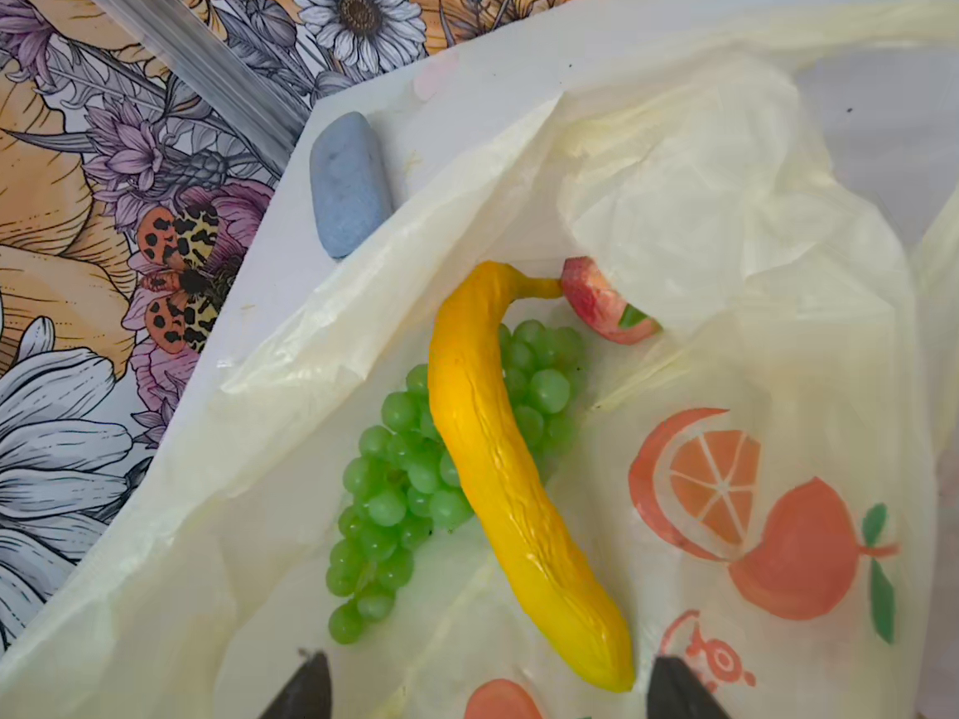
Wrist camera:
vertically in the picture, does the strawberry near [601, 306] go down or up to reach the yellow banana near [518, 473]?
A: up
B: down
B

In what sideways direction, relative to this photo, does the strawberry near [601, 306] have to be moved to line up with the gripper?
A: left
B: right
A

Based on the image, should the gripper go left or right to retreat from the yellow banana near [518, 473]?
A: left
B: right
A

